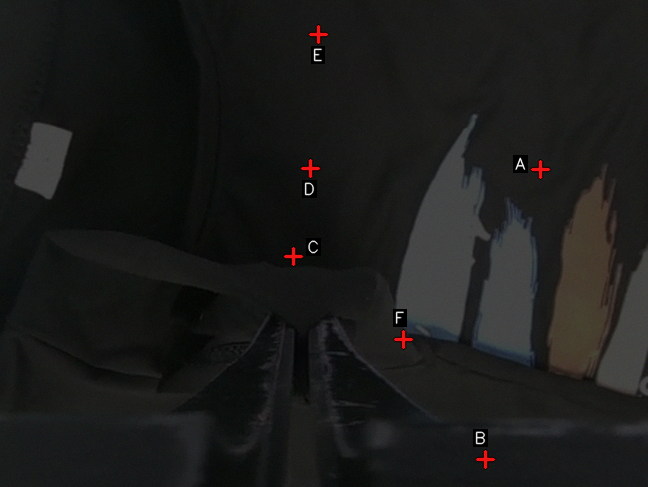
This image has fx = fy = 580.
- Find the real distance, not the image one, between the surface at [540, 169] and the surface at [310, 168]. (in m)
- Looks like 0.121 m.
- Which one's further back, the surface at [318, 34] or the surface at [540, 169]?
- Probably the surface at [540, 169].
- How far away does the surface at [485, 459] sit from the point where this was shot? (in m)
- Maybe 0.033 m.
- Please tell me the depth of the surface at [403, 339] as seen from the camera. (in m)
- 0.279 m.
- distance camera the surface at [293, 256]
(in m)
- I'd say 0.256 m.
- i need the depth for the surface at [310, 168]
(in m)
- The surface at [310, 168] sits about 0.246 m away.
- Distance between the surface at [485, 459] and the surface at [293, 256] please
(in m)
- Around 0.224 m.
